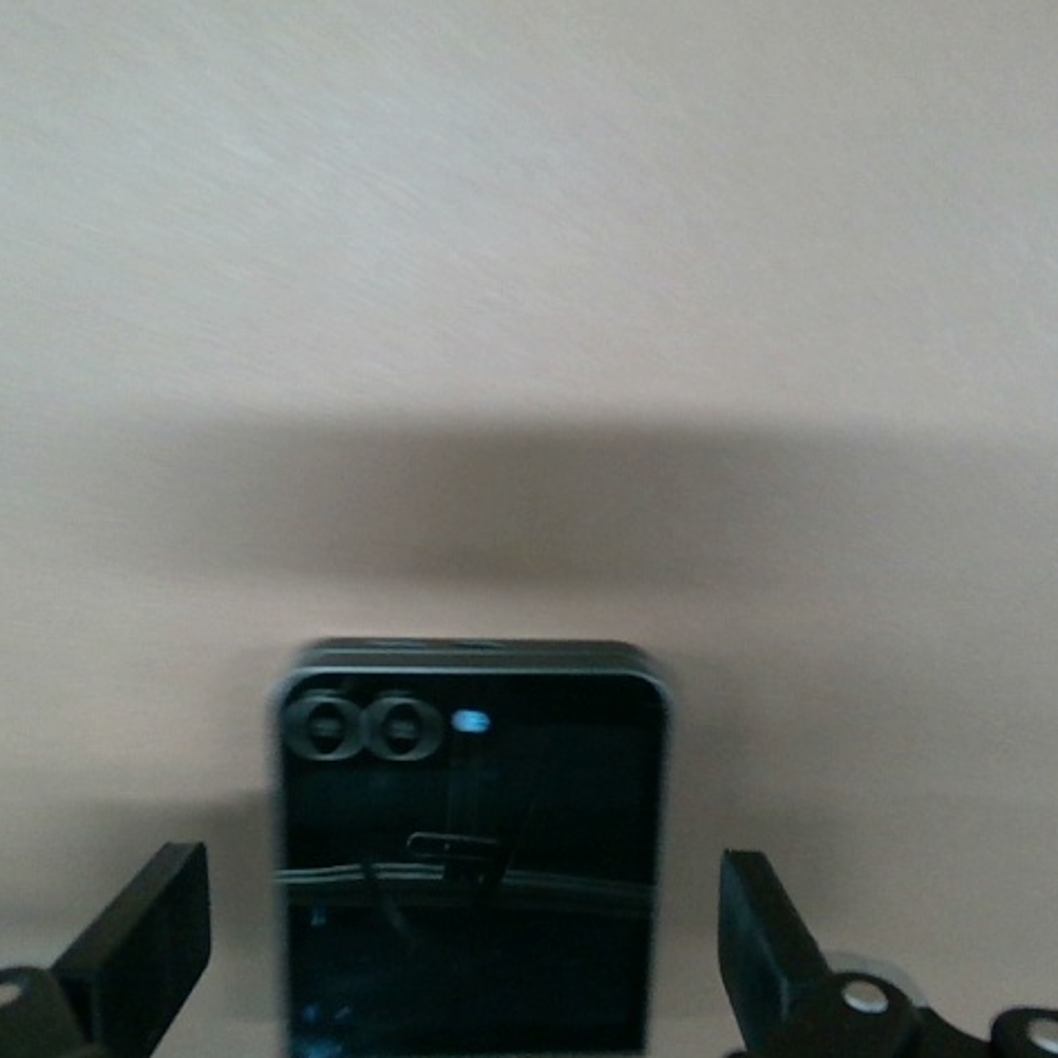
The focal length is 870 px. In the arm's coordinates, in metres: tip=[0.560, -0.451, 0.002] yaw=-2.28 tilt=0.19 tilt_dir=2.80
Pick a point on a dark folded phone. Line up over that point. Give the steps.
Dark folded phone: at (468, 877)
Going straight down, the gripper lands at: (467, 867)
Offset right in the picture ≈ 0.001 m
Offset up in the picture ≈ 0.003 m
Picture right, in the arm's axes = (cos(yaw), sin(yaw)) = (cos(-2.28), sin(-2.28)) = (-0.651, -0.759)
Picture up, in the arm's axes = (-sin(yaw), cos(yaw)) = (0.759, -0.651)
Move = offset right · picture right + offset up · picture up = 0.001 · (-0.651, -0.759) + 0.003 · (0.759, -0.651) = (0.002, -0.003) m
Goal = tip + move = (0.560, -0.451) + (0.002, -0.003) = (0.562, -0.454) m
Length of the move = √(0.002² + (-0.003)²) = 0.004 m
Lined up before the move (within 0.02 m)? 0.004 < 0.02, so yes
